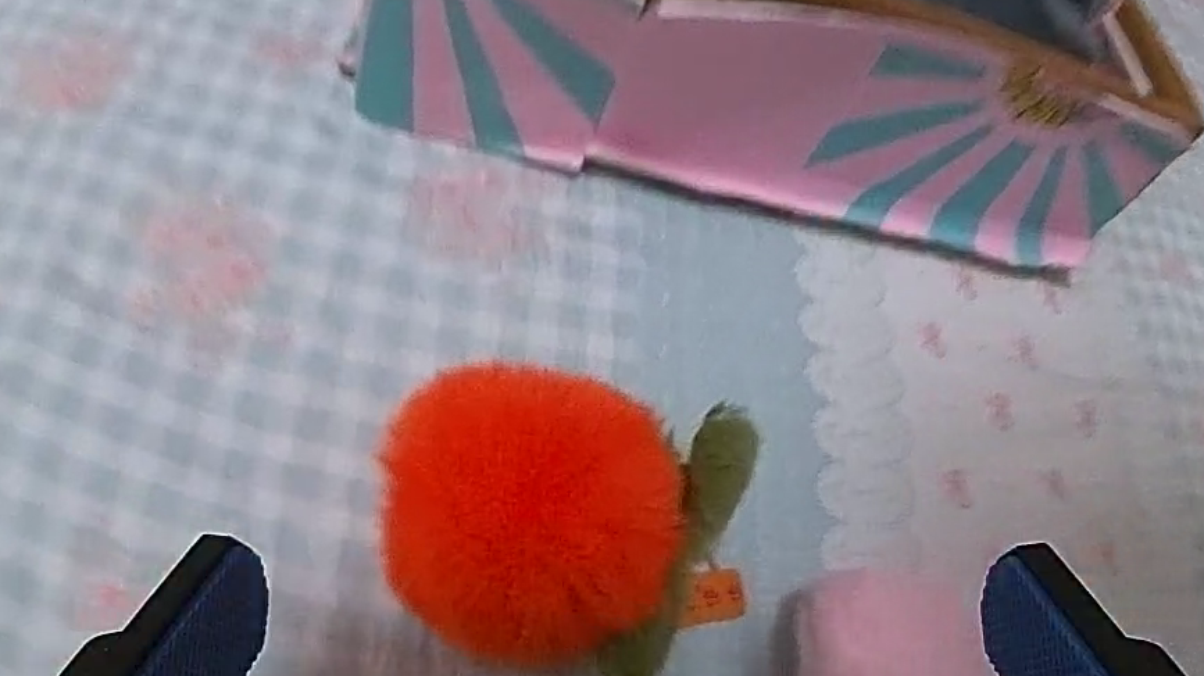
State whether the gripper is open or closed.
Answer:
Open
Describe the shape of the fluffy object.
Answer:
Round, like a ball
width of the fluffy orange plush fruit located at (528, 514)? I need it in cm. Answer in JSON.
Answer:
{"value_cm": 7.3}
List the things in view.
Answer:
A fluffy orange ball with green leaf-like parts and a small orange tag, a pink and teal striped box, a blurry pink object and two gripper fingers are on or above a patterned cloth.
